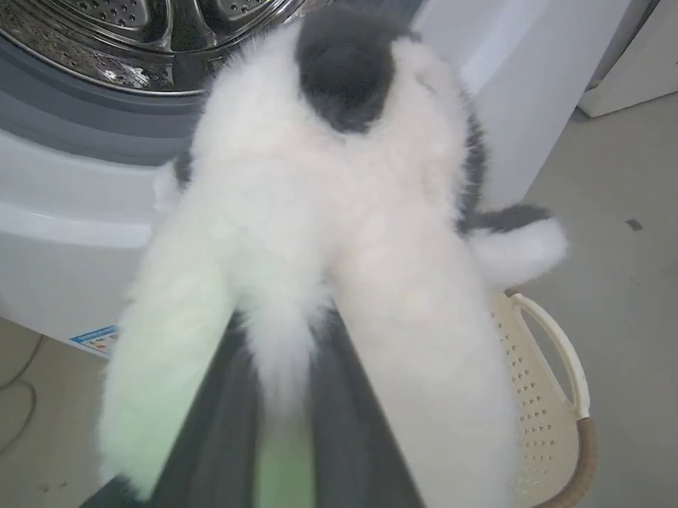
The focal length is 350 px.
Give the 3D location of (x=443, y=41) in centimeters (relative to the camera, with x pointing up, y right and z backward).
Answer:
(15.4, 7.5, -25.3)

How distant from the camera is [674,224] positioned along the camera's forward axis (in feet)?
1.881

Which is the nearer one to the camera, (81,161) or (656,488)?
(81,161)

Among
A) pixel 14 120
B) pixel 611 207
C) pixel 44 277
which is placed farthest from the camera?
pixel 611 207

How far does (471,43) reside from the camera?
25.9 centimetres

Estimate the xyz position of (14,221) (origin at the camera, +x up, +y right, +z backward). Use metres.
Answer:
(0.026, -0.264, -0.242)

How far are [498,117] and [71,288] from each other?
44.5cm

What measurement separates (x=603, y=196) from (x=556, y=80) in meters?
0.417

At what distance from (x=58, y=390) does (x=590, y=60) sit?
0.776 meters

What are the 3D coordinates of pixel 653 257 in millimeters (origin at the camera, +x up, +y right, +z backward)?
(-4, 463, -549)

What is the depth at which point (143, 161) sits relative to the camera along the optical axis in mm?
263

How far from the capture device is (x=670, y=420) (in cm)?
43.8

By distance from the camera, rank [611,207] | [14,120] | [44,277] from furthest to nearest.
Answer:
[611,207] > [44,277] > [14,120]

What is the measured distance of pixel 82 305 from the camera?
1.134ft

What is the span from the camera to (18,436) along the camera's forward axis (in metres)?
0.461

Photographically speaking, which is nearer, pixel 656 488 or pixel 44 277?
pixel 44 277

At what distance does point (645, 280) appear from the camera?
532 mm

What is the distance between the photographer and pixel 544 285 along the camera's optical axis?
0.536 metres

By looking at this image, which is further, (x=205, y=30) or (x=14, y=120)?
(x=205, y=30)

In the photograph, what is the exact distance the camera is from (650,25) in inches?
21.44

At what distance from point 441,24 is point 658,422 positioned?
51.3 centimetres

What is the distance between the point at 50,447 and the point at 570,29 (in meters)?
0.770

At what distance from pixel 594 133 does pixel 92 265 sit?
841mm
